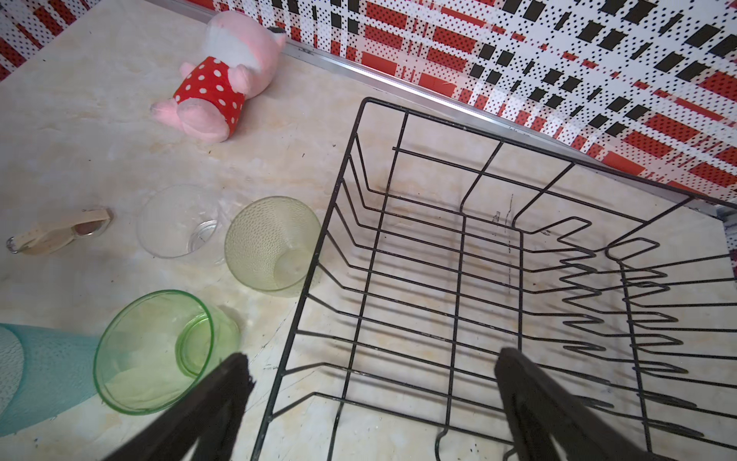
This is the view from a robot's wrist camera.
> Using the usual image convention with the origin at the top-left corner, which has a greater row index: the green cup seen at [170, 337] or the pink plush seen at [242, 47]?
The green cup.
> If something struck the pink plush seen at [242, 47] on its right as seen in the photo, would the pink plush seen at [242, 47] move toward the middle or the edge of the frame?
The edge.
